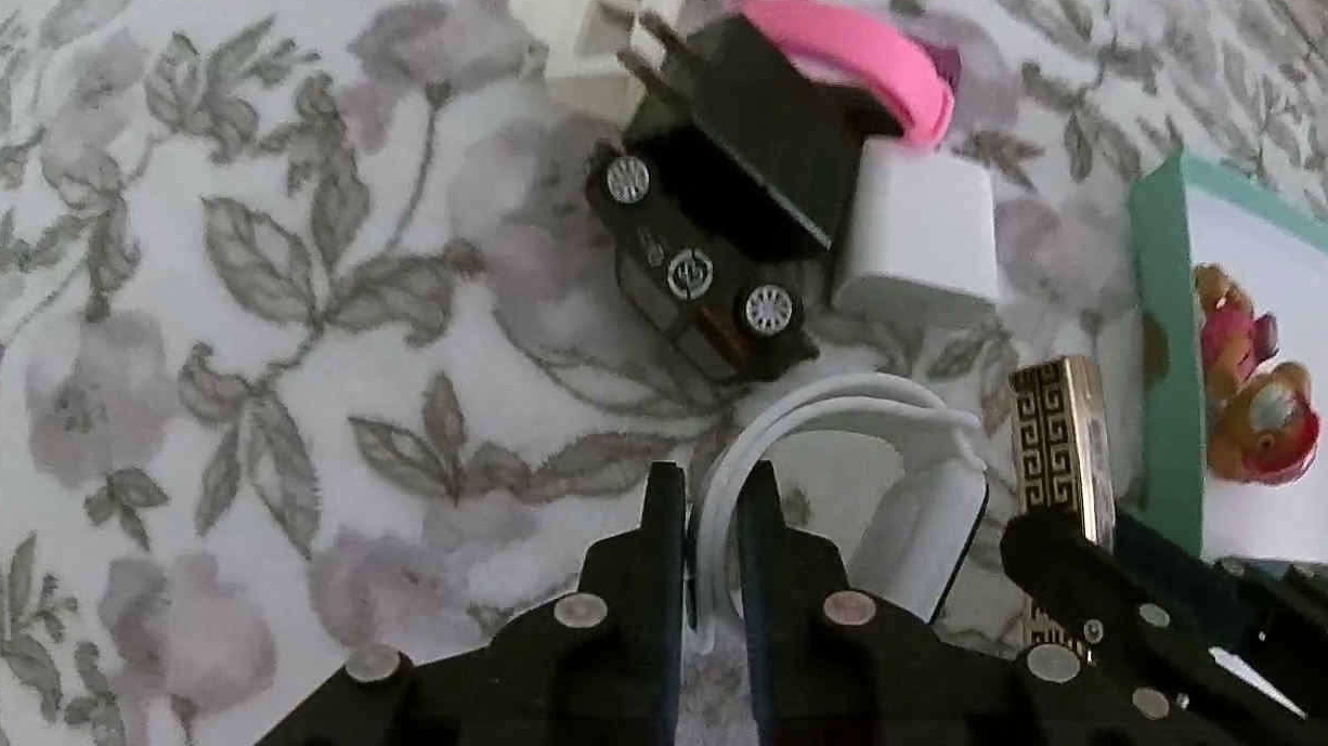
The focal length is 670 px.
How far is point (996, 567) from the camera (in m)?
0.165
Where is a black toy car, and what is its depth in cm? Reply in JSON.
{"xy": [713, 303], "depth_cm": 14.8}
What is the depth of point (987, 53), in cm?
22.2
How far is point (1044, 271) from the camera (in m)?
0.196
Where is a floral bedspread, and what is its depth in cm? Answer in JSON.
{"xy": [244, 352], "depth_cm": 15.4}
